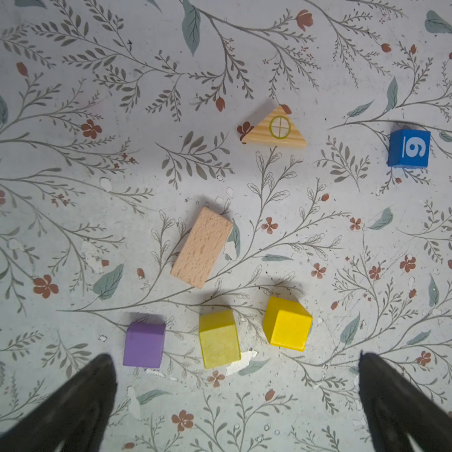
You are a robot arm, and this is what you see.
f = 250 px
Calling sorted(objects, key=lambda o: o.y) on pixel coordinates with y pointing down, which is first, the purple cube at (x=144, y=336) or the tan triangle?
[A] the purple cube
[B] the tan triangle
[B] the tan triangle
Which side edge of the image does the tan triangle manage to be nearer to than the purple cube at (x=144, y=336), right or left?
[A] right
[B] left
[A] right
Working left-to-right across the frame, which of the purple cube at (x=144, y=336) and the tan triangle gets handled last, the tan triangle or the purple cube at (x=144, y=336)?
[A] the tan triangle
[B] the purple cube
[A] the tan triangle
